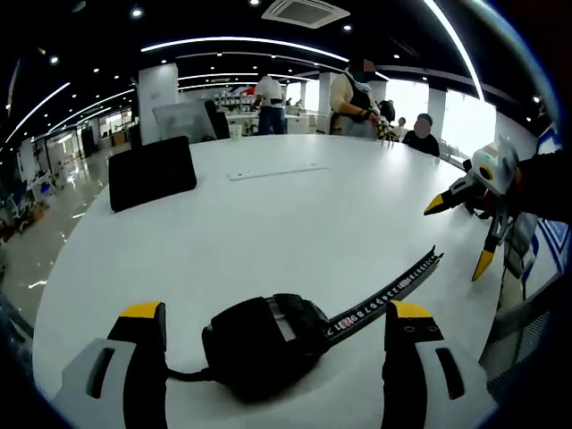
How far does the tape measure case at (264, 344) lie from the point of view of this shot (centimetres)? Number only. 7.8
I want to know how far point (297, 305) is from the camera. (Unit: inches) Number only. 4.0
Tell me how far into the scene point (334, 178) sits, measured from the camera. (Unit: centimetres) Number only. 50.6
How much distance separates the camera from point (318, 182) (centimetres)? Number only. 47.3
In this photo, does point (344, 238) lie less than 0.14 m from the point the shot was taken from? no
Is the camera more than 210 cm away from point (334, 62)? yes
